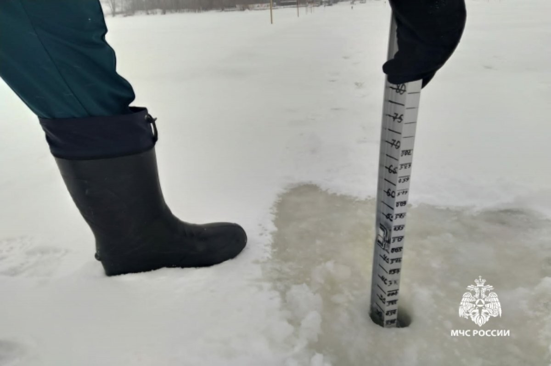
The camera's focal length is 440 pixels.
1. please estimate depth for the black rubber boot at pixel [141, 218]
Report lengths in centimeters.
It's about 91.8 centimeters away.
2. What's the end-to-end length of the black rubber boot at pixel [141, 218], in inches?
16.1 inches, roughly.
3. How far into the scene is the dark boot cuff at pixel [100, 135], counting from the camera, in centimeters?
It's 81.7 centimeters away.
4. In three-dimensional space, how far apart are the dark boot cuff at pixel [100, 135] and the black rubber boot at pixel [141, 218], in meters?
I'd say 0.197 meters.
